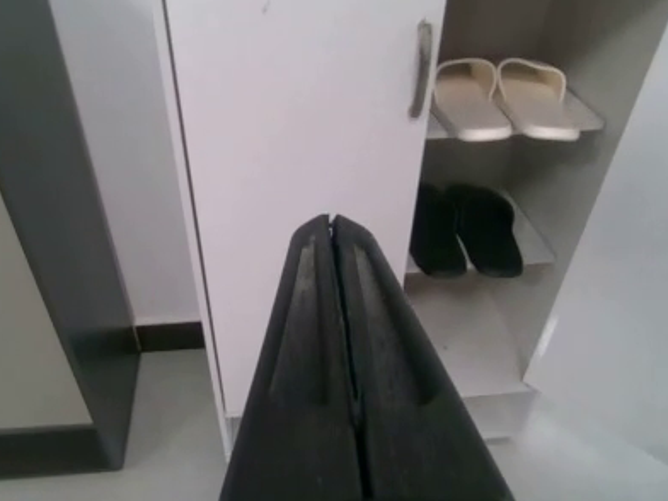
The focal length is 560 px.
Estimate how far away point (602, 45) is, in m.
0.62
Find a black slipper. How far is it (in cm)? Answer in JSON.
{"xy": [486, 215], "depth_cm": 78.3}
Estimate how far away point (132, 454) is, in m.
0.90
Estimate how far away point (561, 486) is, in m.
0.86
